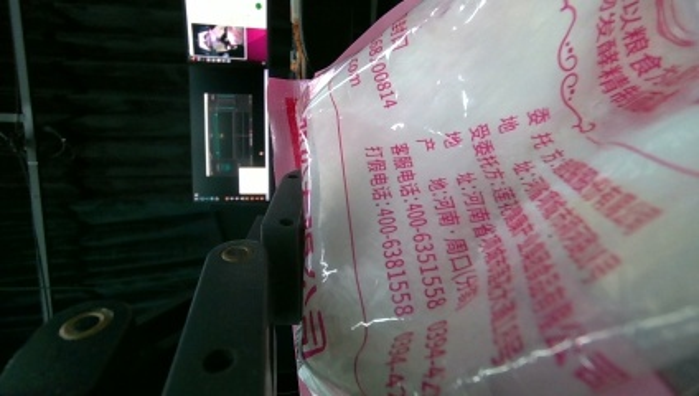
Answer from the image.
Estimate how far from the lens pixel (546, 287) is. It's roughly 0.067 meters from the lens.
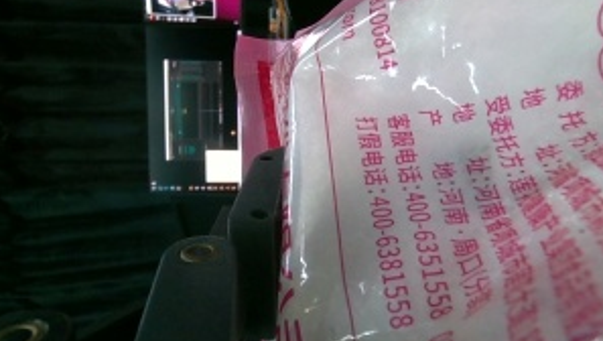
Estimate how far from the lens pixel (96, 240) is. It's roughly 2.455 meters from the lens.
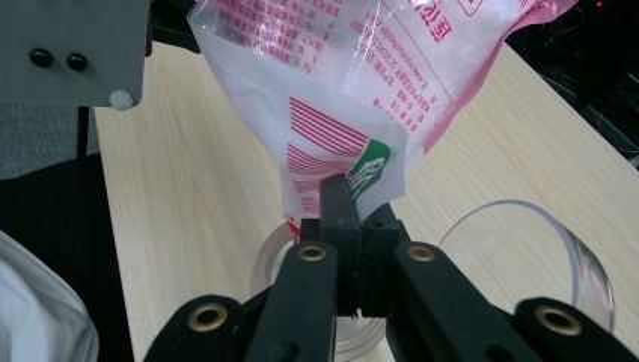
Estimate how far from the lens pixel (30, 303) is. It's roughly 0.246 meters from the lens.
